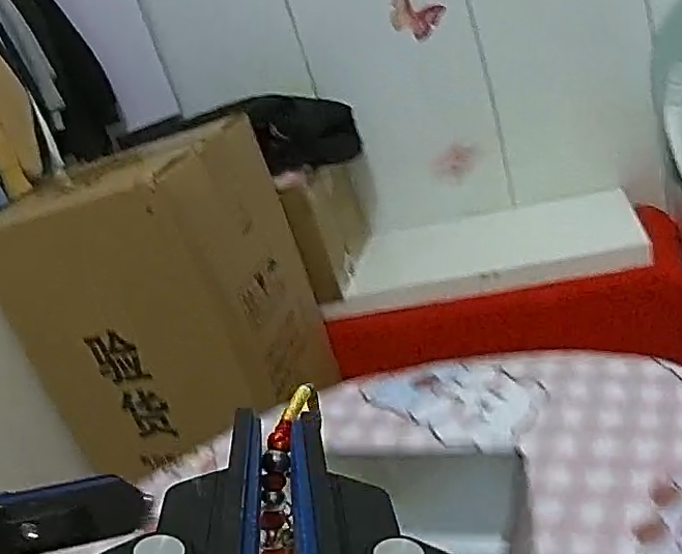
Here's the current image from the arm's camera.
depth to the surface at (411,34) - 133 centimeters
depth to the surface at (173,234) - 86 centimeters
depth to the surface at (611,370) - 39 centimeters
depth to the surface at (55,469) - 110 centimeters
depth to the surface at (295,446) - 11 centimeters
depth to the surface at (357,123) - 146 centimeters
